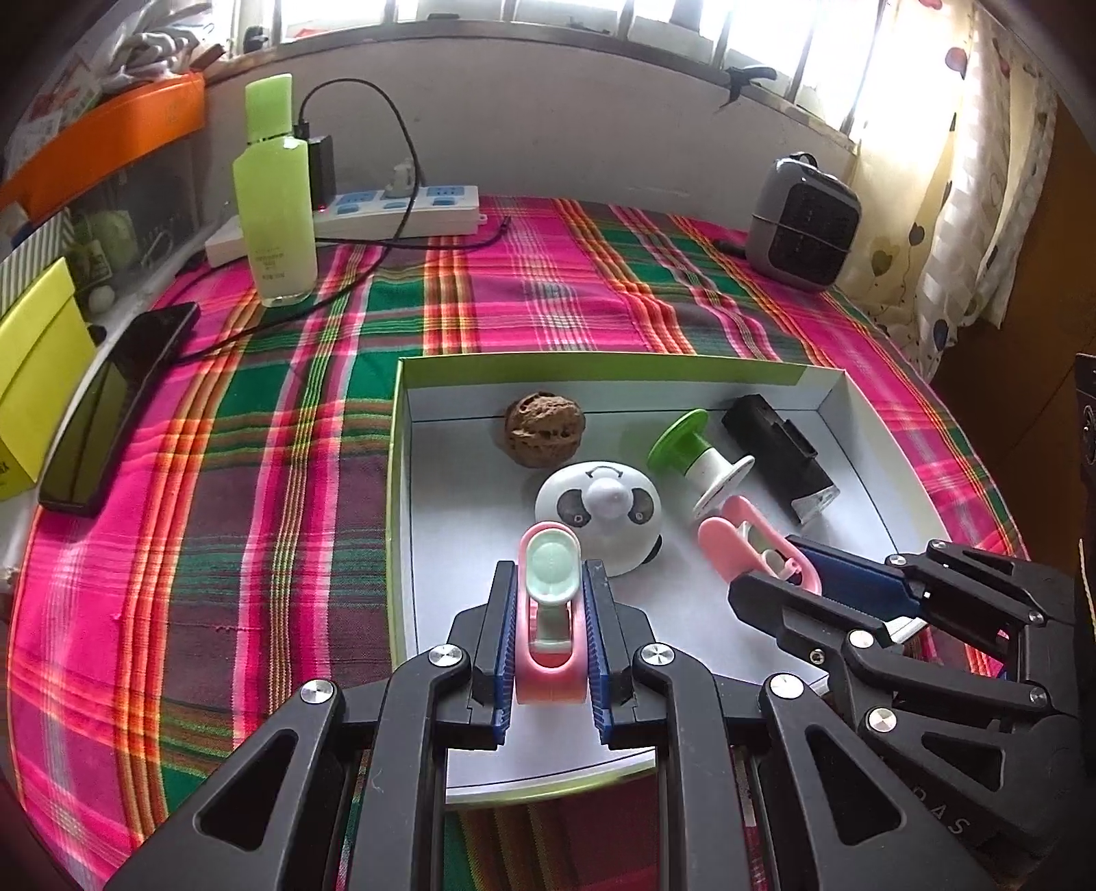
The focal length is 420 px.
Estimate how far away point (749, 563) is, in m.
0.122
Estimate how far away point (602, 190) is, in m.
0.467
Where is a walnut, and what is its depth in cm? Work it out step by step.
Pixel: (545, 429)
Endpoints: (503, 426), (582, 434)
Span in the image = √((582 − 503)² + (434 − 426)²) = 79 px
Real span ≈ 3.0 cm
Distance from the camera = focal length × real span / span in the image = 420 × 3.0 / 79 = 15.9 cm
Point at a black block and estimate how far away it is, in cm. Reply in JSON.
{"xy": [781, 456], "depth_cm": 16.9}
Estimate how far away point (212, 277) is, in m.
0.246
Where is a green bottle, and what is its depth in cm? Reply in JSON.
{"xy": [275, 198], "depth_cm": 16.9}
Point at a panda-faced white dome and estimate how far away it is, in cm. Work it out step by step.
Pixel: (599, 517)
Endpoints: (556, 471), (656, 548)
Span in the image = √((656 − 556)² + (548 − 471)²) = 126 px
Real span ≈ 4.5 cm
Distance from the camera = focal length × real span / span in the image = 420 × 4.5 / 126 = 15.0 cm
